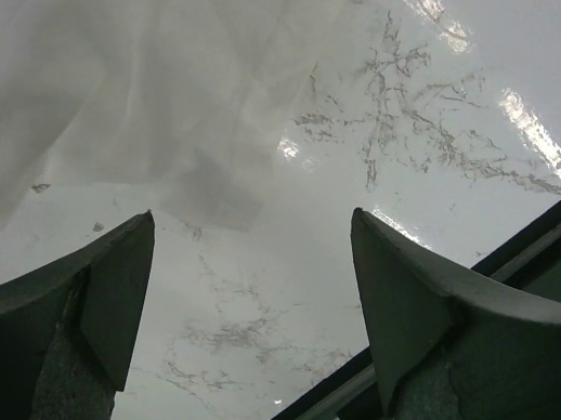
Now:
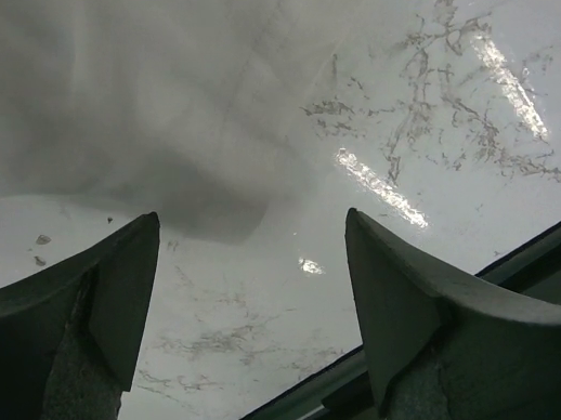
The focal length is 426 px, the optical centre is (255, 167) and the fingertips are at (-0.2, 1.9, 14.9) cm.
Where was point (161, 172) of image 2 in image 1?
[187, 169]
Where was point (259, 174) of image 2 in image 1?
[262, 173]
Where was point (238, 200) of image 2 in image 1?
[245, 193]
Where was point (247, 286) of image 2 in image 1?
[259, 277]
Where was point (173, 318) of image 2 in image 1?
[197, 308]
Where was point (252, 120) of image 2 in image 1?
[254, 128]
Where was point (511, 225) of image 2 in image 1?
[485, 225]
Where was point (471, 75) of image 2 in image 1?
[421, 92]
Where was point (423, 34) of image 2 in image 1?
[378, 61]
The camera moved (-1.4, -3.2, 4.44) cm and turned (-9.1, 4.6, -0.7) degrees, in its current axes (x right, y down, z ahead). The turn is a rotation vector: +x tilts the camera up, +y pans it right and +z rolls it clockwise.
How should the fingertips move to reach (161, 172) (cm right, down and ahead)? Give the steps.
Same point in image 1: (187, 169)
Lens distortion: small
With the camera's turn undone = (187, 169) rotated by (9.1, -4.6, 0.7) degrees = (151, 99)
Disparity in y = 99 - 172 = -73 px
Pixels from centre = 99 - 167 = -68 px
Depth = (focal length · move down - pixels from centre · move ahead) / disparity = (426 · (-3.2) - (-68) · 4.44) / (-73) = (-1363.2 - (-301.92)) / (-73) = -1061.28 / (-73) = 14.5 cm
Right of the camera = (x - centre x) · depth / focal length = (161 - 255) · 14.5 / 426 = -3.2 cm
Down from the camera = (y - centre y) · depth / focal length = (172 - 167) · 14.5 / 426 = 0.2 cm
From the fingertips = (right, down, depth) - fingertips = (-3.2, 0.2, 14.5) - (-0.2, 1.9, 14.9) = (-3.0, -1.7, -0.4) cm
If I closed now, would that point be between the fingertips? maybe
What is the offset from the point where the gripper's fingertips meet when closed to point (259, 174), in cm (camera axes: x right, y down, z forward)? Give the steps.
Same point in image 1: (262, 173)
Lens distortion: small
With the camera's turn undone = (262, 173) rotated by (9.1, -4.6, 0.7) degrees = (228, 105)
Disparity in y = 105 - 174 = -69 px
Pixels from centre = 105 - 167 = -62 px
Depth = (focal length · move down - pixels from centre · move ahead) / disparity = (426 · (-3.2) - (-62) · 4.44) / (-69) = (-1363.2 - (-275.28)) / (-69) = -1087.92 / (-69) = 15.8 cm
Right of the camera = (x - centre x) · depth / focal length = (259 - 255) · 15.8 / 426 = 0.1 cm
Down from the camera = (y - centre y) · depth / focal length = (174 - 167) · 15.8 / 426 = 0.3 cm
From the fingertips = (right, down, depth) - fingertips = (0.1, 0.3, 15.8) - (-0.2, 1.9, 14.9) = (0.3, -1.6, 0.9) cm
If I closed now, would that point be between the fingertips? no
